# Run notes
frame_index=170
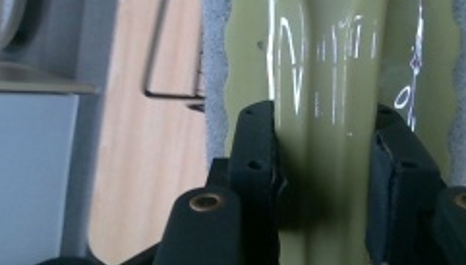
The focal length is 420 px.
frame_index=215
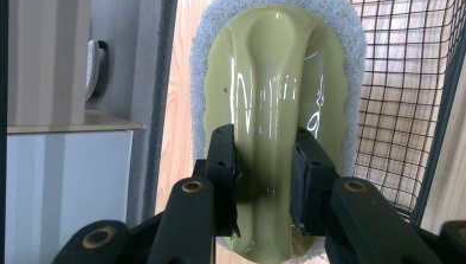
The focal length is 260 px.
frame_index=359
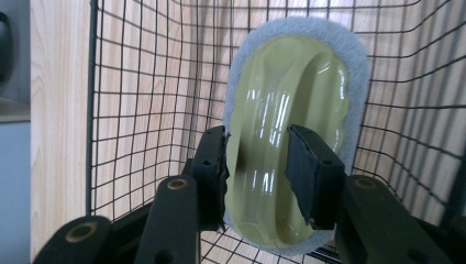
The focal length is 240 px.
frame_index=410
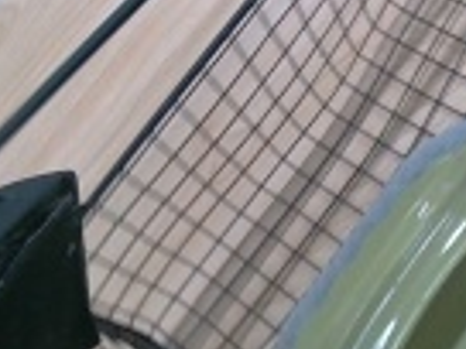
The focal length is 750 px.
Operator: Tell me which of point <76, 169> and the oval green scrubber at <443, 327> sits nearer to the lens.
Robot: oval green scrubber at <443, 327>
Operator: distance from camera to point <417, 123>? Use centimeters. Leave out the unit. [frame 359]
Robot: 13.1
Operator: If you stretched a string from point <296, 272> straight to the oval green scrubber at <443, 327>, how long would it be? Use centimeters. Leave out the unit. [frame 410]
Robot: 8.4
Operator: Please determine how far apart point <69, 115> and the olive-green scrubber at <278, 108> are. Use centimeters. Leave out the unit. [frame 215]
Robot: 133.8
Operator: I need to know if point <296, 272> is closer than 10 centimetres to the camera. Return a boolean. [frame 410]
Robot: False
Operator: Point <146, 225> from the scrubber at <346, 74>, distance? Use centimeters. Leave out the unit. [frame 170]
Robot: 41.9
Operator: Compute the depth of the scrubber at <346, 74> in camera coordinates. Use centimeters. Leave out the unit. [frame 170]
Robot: 7.8
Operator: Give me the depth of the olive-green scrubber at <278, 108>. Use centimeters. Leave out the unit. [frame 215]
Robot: 8.0
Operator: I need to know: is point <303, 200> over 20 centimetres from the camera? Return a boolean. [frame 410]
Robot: True
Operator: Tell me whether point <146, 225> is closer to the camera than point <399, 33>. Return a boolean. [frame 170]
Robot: False
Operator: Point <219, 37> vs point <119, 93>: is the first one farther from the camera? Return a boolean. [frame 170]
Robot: False
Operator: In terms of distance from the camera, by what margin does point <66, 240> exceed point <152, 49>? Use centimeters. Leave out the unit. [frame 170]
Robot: 111.9
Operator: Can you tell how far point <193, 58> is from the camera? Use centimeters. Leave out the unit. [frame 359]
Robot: 18.1
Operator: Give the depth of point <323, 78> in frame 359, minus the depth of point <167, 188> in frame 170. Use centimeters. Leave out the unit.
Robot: -33.2
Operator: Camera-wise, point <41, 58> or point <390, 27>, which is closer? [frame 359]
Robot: point <390, 27>
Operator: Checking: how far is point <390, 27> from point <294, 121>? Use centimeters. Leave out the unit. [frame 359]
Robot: 8.8
